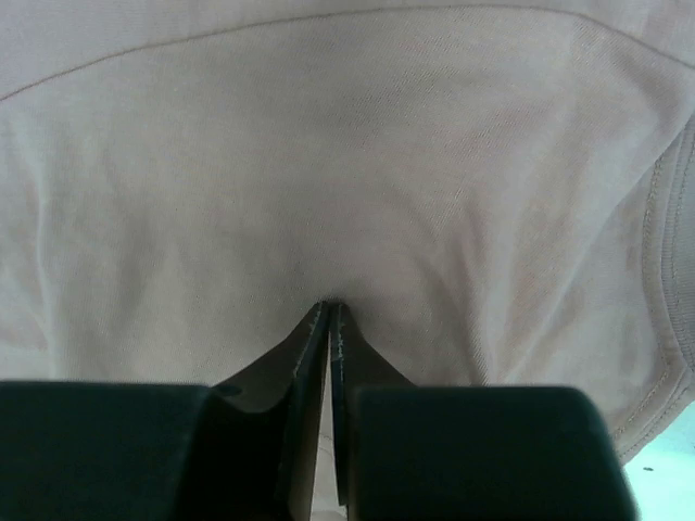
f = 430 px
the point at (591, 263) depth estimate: 13.6 centimeters
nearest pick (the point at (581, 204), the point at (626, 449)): The point at (581, 204)
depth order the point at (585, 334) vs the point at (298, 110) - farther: The point at (585, 334)
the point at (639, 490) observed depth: 18.4 centimeters
